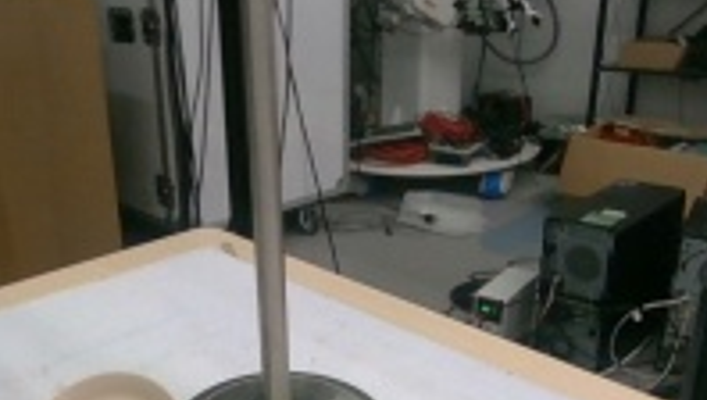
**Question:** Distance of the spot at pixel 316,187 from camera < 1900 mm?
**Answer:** no

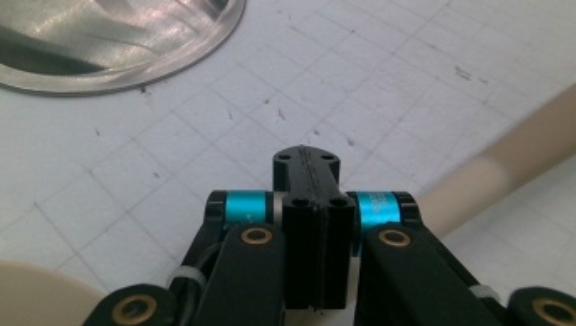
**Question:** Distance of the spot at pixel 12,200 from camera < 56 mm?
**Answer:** no

